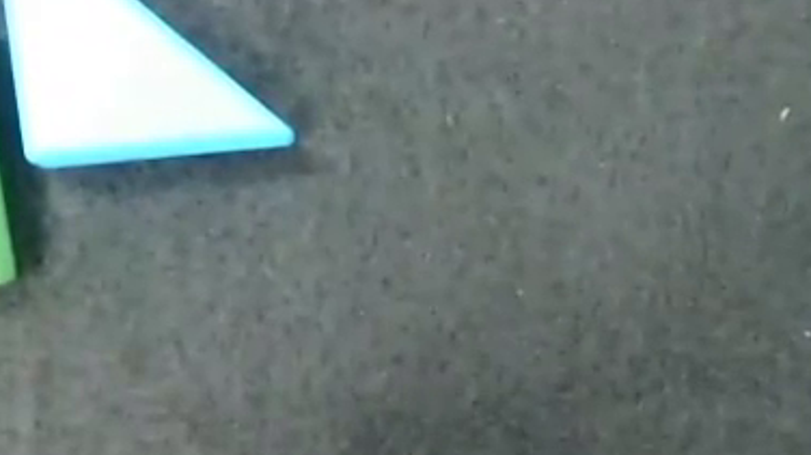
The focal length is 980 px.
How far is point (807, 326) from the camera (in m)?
0.142
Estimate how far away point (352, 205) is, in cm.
13.8
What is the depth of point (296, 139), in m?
0.138
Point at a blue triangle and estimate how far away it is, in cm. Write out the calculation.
Pixel: (111, 80)
Edge pixels: (26, 154), (148, 8)
Size in the image = √((148 − 26)² + (154 − 8)²) = 190 px
True size ≈ 2.5 cm
Depth = focal length × true size ÷ size in the image = 980 × 2.5 ÷ 190 = 12.9 cm
